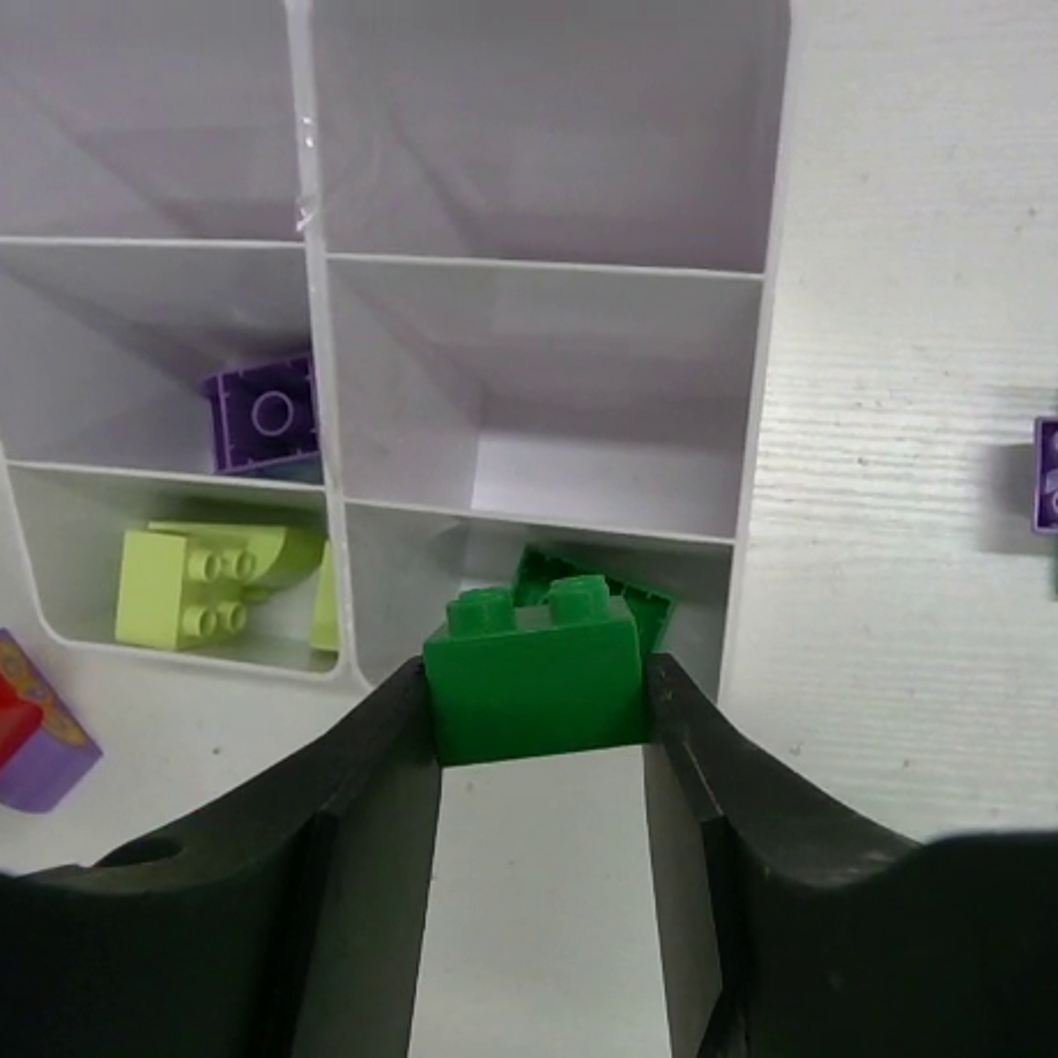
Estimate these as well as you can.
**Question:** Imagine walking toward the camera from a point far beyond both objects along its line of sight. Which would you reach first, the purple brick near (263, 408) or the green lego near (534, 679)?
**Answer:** the purple brick

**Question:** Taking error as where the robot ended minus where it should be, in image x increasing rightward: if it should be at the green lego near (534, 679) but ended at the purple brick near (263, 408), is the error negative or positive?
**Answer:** negative

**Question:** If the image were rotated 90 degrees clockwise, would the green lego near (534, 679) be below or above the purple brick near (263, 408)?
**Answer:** below

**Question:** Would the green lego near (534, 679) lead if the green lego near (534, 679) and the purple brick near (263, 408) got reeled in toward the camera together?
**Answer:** yes

